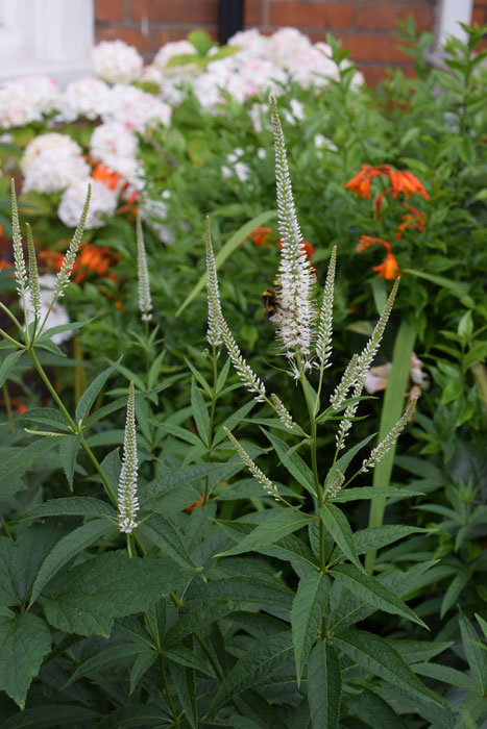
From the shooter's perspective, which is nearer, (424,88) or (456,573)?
(456,573)

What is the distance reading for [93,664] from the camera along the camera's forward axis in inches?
31.8

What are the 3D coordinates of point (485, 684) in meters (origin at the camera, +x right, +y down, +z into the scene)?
(0.26, 0.35, 0.85)

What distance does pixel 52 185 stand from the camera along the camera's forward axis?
2.67 m

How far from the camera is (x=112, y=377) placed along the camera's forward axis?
2104mm

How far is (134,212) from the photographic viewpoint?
2.62 m

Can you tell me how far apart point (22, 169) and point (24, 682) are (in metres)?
2.38

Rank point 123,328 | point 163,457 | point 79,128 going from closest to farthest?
point 163,457, point 123,328, point 79,128

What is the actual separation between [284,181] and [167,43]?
3.13 m

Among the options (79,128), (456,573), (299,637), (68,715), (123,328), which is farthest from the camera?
(79,128)

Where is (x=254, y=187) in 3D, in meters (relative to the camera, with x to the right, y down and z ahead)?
(0.03, -0.45, 2.01)

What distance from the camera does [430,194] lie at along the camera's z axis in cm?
170

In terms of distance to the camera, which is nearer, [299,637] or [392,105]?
[299,637]

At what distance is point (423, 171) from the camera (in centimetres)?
175

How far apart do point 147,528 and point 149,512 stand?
4 cm

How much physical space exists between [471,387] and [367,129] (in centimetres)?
74

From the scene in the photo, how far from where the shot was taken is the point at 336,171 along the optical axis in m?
1.89

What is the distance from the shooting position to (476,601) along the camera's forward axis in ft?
4.78

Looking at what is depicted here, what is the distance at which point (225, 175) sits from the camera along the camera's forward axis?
2.22m

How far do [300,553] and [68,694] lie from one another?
371mm

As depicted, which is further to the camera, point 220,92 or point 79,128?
point 79,128

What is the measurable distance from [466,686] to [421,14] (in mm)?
3638

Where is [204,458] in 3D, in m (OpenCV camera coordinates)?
(-0.06, 0.15, 1.28)
